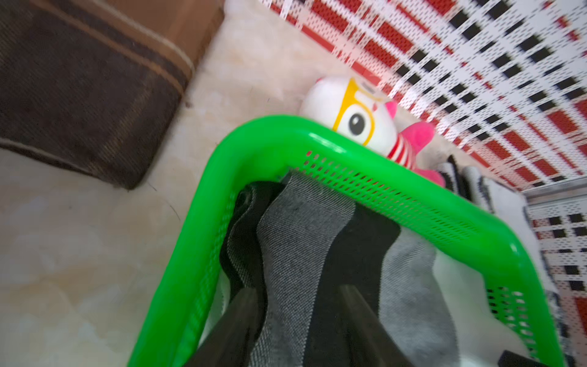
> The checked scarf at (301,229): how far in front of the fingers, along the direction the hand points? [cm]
~9.4 cm
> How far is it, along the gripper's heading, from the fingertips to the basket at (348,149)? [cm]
~10.4 cm
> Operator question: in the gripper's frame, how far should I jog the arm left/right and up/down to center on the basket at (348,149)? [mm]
46 mm to the right / 32 mm up
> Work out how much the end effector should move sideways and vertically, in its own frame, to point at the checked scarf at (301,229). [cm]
0.7 cm to the right / 3.9 cm down
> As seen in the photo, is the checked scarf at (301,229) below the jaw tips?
no
